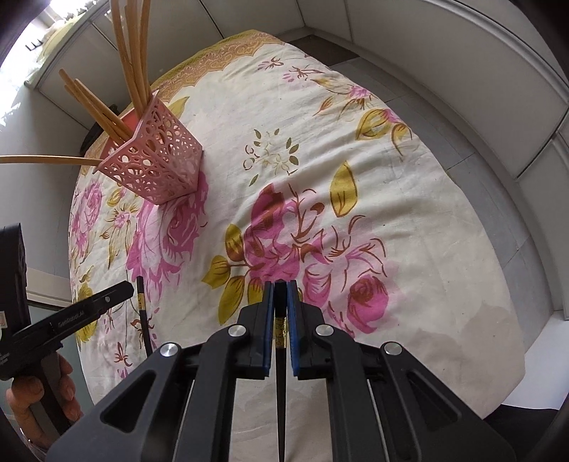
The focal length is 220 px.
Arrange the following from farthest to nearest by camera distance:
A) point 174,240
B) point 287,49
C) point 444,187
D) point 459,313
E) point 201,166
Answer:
point 287,49, point 201,166, point 174,240, point 444,187, point 459,313

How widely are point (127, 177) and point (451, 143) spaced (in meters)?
0.735

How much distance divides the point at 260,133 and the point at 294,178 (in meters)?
0.085

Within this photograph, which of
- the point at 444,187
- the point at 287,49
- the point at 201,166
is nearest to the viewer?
the point at 444,187

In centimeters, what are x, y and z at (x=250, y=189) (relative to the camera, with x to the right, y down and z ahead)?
(-2.8, -4.3, 20.4)

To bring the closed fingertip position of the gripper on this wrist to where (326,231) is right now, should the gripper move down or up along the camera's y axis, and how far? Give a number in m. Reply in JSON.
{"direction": "up", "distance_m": 0.039}

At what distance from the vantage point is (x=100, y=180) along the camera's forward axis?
329mm

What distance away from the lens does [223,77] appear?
0.296 metres

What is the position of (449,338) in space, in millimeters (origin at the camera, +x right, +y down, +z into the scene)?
(123, 75, 111)

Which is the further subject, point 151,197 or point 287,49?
point 287,49

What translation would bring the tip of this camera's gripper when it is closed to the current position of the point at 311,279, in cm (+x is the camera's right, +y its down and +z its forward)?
(2.2, -0.3, 3.3)

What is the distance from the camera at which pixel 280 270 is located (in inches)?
6.74

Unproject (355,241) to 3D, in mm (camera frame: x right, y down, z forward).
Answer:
(57, 5, 159)

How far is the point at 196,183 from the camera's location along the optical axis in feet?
0.747

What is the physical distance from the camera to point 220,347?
63 millimetres

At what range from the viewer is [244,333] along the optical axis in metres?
0.071

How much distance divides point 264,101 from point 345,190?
168mm

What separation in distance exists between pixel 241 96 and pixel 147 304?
0.969ft

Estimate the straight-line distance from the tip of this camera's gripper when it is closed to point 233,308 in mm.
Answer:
64

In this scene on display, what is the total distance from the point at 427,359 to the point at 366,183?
14.8 centimetres

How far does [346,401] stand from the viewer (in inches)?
1.63

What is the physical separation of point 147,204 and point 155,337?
6.68 inches

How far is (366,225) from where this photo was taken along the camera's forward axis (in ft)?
0.523

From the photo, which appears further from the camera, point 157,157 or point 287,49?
point 287,49

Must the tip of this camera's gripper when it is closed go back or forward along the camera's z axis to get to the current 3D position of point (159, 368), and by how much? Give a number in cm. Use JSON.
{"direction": "back", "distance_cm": 8.0}

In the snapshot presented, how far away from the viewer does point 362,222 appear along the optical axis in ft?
0.528

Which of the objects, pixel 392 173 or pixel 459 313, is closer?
pixel 459 313
